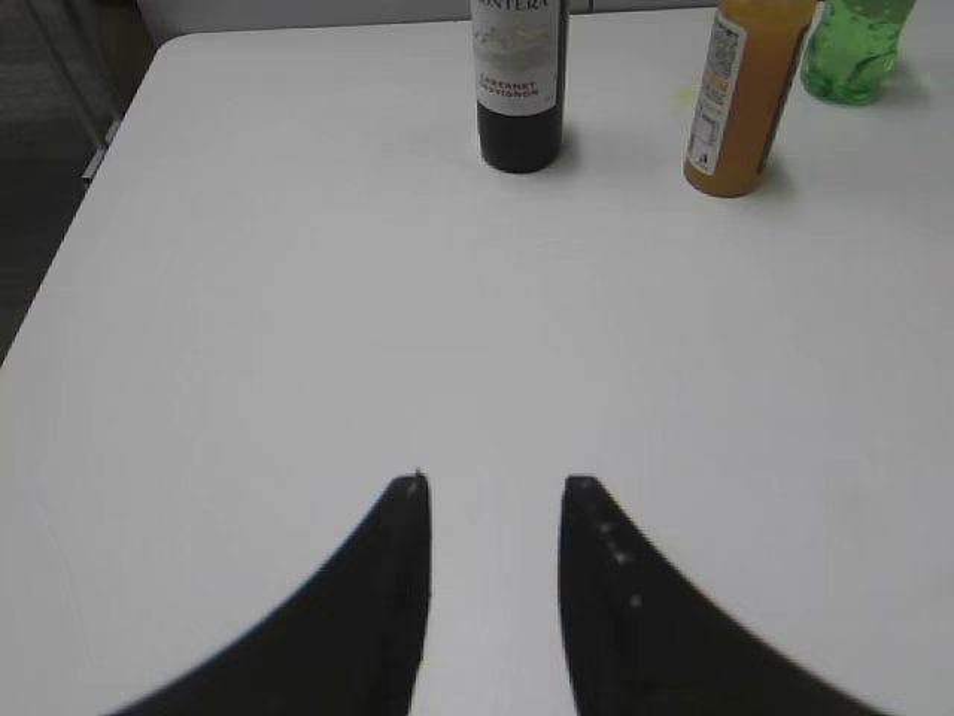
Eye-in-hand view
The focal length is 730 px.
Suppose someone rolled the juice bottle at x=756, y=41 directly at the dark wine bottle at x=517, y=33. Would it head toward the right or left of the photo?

left

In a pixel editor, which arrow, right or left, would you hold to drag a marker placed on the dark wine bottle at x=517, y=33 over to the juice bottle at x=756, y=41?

right

